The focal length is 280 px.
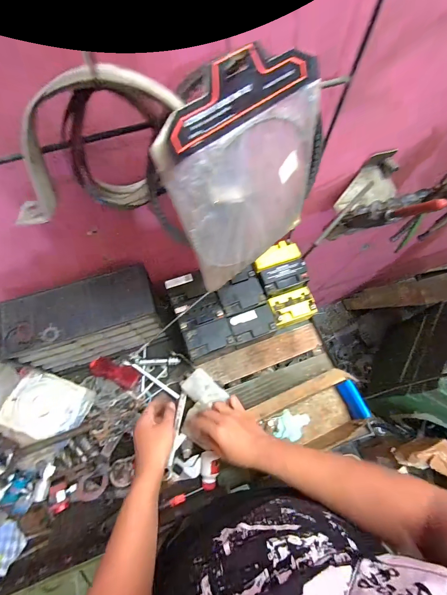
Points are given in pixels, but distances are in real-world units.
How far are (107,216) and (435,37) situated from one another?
2.064 feet

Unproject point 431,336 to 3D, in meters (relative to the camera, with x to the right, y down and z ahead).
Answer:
(0.820, 0.155, 1.110)

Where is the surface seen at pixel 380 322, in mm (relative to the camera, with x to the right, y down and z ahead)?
(784, 123, 1407)

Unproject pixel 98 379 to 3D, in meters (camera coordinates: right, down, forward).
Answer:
(-0.305, 0.200, 0.689)

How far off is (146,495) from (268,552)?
0.206 m

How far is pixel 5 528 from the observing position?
0.559 m

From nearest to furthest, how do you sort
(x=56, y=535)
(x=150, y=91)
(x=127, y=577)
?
(x=150, y=91) → (x=127, y=577) → (x=56, y=535)

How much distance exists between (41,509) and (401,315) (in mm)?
1452

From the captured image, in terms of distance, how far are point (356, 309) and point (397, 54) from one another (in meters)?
1.226

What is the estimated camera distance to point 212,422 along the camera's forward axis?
0.503 meters

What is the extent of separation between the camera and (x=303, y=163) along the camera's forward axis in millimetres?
390

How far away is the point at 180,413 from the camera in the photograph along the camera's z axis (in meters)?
0.662

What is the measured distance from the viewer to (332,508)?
0.399 meters

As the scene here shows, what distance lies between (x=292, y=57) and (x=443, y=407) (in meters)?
1.115

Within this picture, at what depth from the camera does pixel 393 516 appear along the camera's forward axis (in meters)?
0.354

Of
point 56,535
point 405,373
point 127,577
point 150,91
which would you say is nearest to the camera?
point 150,91

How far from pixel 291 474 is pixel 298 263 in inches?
17.47

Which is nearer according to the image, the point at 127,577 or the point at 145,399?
the point at 127,577

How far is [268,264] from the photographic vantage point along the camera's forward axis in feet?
2.259

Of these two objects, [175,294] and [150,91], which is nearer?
[150,91]

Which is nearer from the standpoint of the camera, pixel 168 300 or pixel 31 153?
pixel 31 153

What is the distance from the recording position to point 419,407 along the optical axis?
101.3cm

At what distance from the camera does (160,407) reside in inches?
21.91
